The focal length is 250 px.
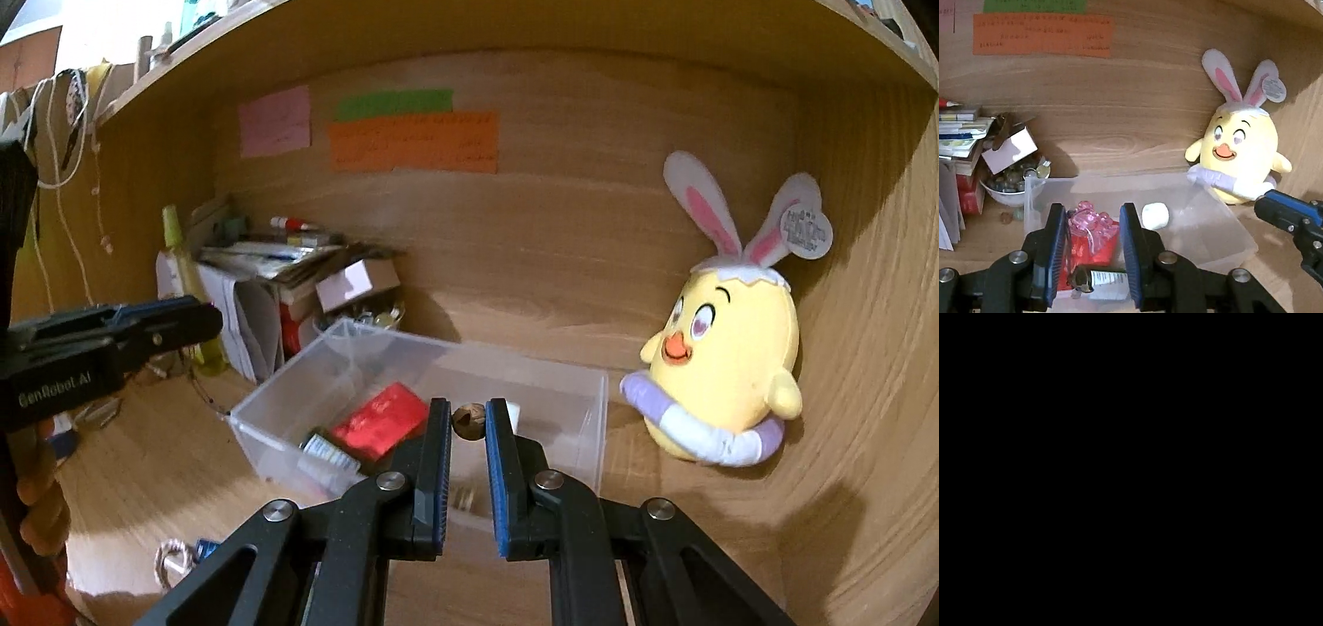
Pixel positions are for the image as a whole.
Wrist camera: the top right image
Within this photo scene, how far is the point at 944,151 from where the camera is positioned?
207 millimetres

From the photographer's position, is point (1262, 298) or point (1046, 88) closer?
point (1262, 298)

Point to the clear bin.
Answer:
(1213, 239)

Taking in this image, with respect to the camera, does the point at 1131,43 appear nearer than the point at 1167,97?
Yes

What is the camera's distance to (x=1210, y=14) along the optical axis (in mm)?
370

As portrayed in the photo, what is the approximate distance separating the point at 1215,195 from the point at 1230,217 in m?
0.045

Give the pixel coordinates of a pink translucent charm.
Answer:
(1091,226)

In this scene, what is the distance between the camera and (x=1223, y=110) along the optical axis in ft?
1.366

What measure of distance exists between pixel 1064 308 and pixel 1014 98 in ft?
0.964

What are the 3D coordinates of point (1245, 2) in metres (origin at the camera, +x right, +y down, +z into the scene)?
(0.199, -0.246, 0.315)

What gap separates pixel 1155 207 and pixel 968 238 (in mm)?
267

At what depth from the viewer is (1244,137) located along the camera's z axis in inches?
14.88

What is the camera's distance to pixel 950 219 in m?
0.235

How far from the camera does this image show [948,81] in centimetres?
27.5

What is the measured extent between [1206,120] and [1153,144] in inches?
5.01

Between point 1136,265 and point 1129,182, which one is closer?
point 1136,265

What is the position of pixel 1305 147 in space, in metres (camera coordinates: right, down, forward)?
(0.323, -0.014, 0.367)

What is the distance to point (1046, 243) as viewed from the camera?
8.2cm

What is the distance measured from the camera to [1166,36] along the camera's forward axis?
0.368 meters
